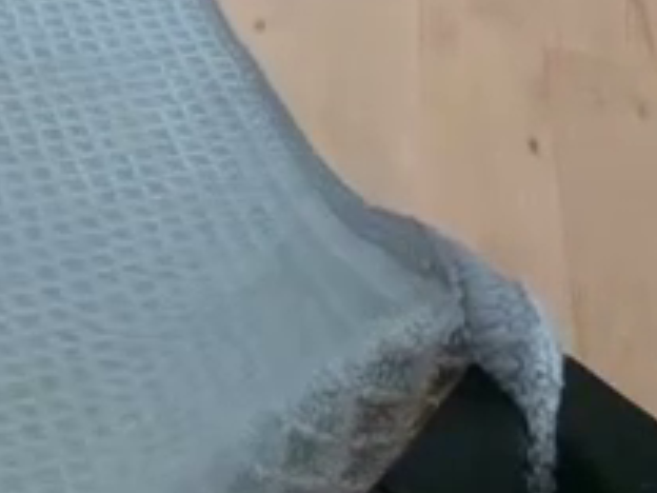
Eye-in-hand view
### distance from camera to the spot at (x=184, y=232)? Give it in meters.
0.273

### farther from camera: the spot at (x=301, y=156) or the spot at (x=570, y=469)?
spot at (x=301, y=156)

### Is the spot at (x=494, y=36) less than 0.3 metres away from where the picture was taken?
no

